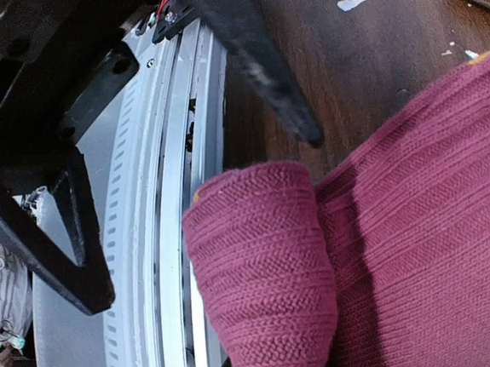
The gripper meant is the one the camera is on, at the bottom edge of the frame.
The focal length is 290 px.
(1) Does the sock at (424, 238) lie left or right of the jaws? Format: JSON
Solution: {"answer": "right"}
